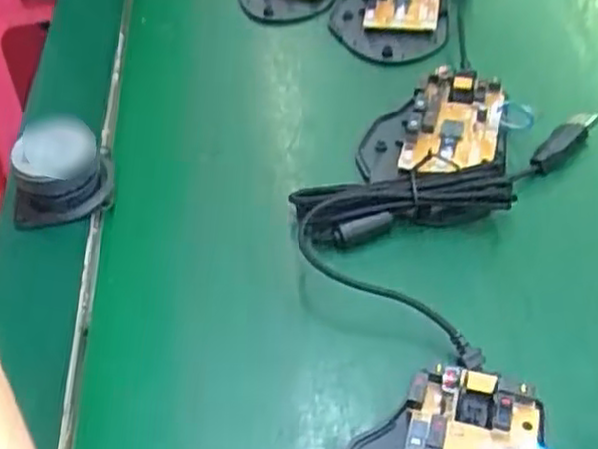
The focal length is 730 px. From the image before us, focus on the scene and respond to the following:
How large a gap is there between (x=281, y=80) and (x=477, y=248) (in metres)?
0.158

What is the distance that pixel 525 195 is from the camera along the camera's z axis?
355mm

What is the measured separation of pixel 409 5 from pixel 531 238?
0.185m

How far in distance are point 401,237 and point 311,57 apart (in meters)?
0.146

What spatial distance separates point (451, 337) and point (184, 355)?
0.542 meters

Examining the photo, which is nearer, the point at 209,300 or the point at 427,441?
the point at 427,441

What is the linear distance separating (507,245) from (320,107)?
0.128 m

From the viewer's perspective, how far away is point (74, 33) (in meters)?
0.859

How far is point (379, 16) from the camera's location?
45.0cm

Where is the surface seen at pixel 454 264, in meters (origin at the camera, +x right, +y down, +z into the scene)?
(0.070, 0.018, 0.335)

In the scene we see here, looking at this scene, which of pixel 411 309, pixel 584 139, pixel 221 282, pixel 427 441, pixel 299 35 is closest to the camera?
pixel 427 441

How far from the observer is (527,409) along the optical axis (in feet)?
0.889

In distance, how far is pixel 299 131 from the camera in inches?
15.46

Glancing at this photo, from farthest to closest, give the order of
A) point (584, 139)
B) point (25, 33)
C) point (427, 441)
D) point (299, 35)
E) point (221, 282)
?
point (25, 33) > point (221, 282) > point (299, 35) > point (584, 139) > point (427, 441)

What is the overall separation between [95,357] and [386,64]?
563mm

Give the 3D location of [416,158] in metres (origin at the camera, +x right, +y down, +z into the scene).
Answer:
(0.056, -0.031, 0.353)

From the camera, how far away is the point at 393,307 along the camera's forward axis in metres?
0.299

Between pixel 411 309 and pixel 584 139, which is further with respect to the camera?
pixel 584 139

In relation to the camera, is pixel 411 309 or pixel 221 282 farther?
pixel 221 282

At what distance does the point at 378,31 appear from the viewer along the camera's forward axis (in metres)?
0.447

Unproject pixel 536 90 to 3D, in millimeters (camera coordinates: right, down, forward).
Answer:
(170, -97, 538)

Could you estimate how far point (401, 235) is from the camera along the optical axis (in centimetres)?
34.3

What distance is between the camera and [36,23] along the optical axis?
1038 mm
